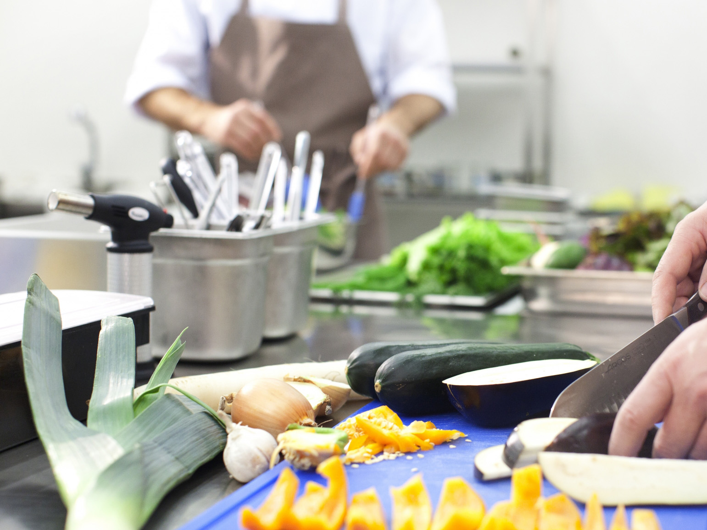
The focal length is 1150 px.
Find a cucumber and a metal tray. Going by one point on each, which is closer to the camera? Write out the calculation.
Cucumber: at (448, 361), depth: about 104.8 cm
Metal tray: at (586, 291), depth: about 168.1 cm
Comparison: 104.8 < 168.1
Answer: cucumber
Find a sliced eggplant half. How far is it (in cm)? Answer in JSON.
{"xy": [648, 478], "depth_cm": 82.9}
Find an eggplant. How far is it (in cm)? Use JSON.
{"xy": [514, 391], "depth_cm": 100.0}
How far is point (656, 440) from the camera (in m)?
0.843
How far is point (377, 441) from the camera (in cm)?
94.8
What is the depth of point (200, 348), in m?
1.215
